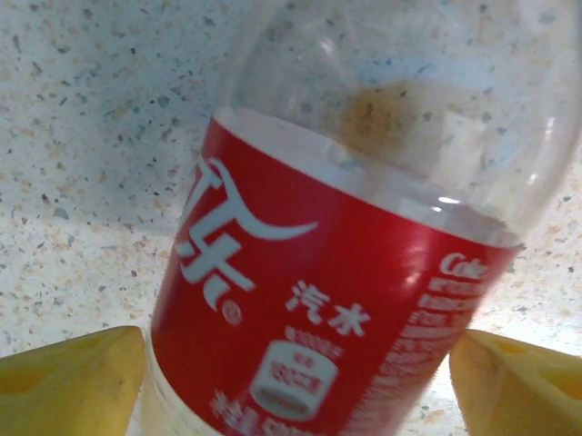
Checking: how far is the plastic bottle located at column 308, row 301 from my camera right now? Answer in mm. Digits only.
56

i need the depth for the counter located at column 82, row 182
Answer in mm. Digits only.
115

The spot at pixel column 25, row 119 or the spot at pixel column 117, row 378: which one is farther away from the camera?
spot at pixel column 25, row 119

